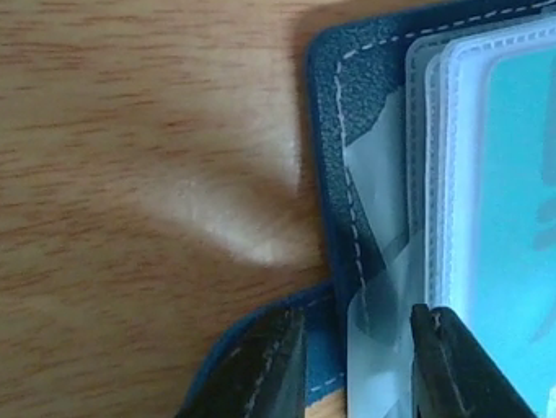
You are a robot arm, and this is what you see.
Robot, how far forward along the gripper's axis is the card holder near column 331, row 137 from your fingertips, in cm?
0.8
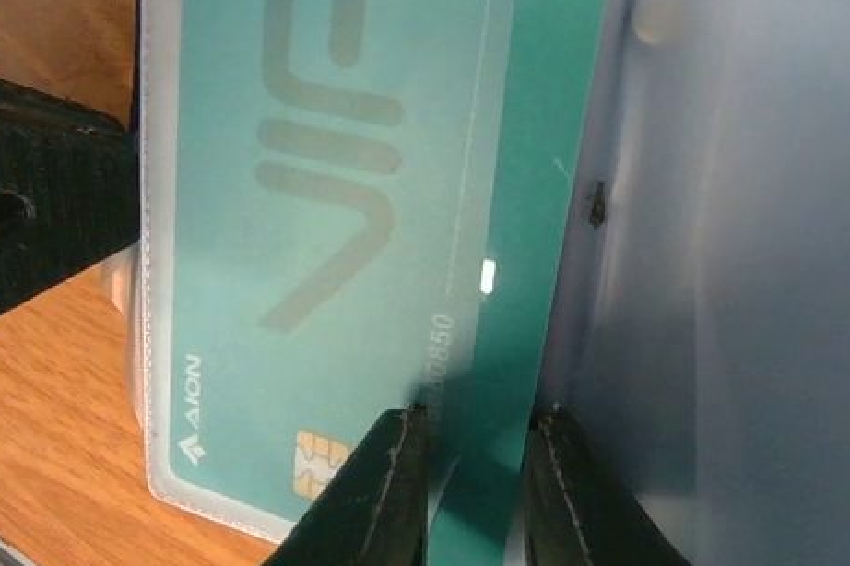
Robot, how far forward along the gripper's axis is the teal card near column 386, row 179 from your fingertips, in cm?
0.9
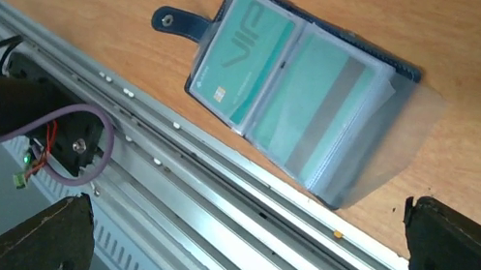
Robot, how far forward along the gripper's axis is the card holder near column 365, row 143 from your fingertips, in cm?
11.9
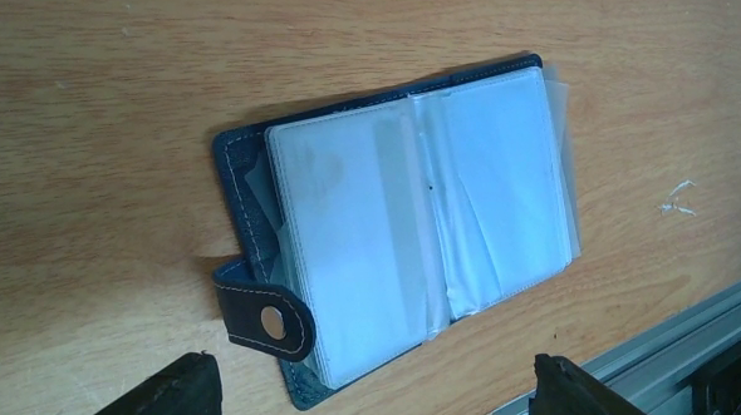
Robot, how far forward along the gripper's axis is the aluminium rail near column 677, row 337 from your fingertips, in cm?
18.9
